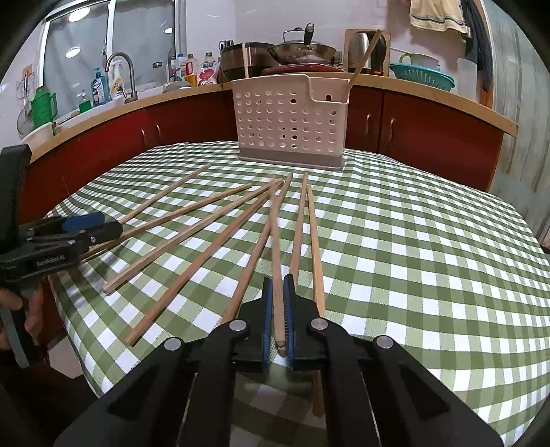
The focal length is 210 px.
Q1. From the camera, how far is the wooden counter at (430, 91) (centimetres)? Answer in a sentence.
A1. The wooden counter at (430, 91) lies at roughly 33.3cm from the camera.

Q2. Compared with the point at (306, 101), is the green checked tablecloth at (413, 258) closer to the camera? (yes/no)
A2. Yes

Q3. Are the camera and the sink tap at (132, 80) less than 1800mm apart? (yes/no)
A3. Yes

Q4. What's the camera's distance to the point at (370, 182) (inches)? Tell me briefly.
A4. From the lens, the point at (370, 182) is about 10.8in away.

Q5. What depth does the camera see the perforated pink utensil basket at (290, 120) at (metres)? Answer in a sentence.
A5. From where the picture was taken, the perforated pink utensil basket at (290, 120) is about 0.281m away.

